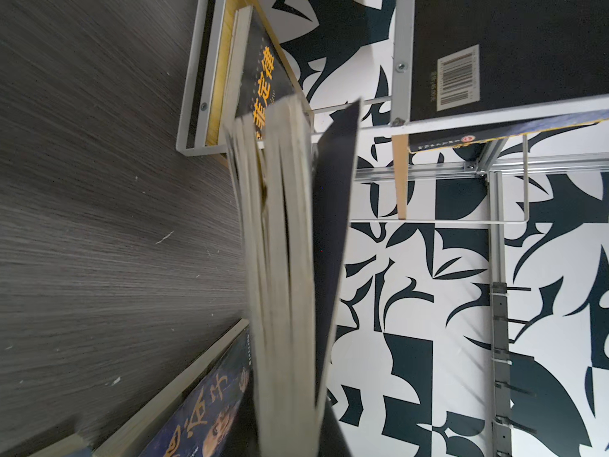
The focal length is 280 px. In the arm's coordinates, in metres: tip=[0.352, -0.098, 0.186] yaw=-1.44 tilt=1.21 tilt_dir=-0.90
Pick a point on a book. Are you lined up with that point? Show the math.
Book: at (119, 450)
Spot straight below the gripper: (14, 337)
Error right in the image ≈ 0.057 m
Error up in the image ≈ -0.091 m
Image right, in the arm's axes = (cos(yaw), sin(yaw)) = (cos(-1.44), sin(-1.44)) = (0.130, -0.991)
Image up, in the arm's axes = (-sin(yaw), cos(yaw)) = (0.991, 0.130)
Move = error right · image right + error up · image up = 0.057 · (0.130, -0.991) + (-0.091) · (0.991, 0.130) = (-0.083, -0.068) m
Target = tip + move = (0.352, -0.098) + (-0.083, -0.068) = (0.269, -0.166) m
Length of the move = √((-0.083)² + (-0.068)²) = 0.107 m
Lined up (within 0.02 m)? 0.107 ≥ 0.02, so no
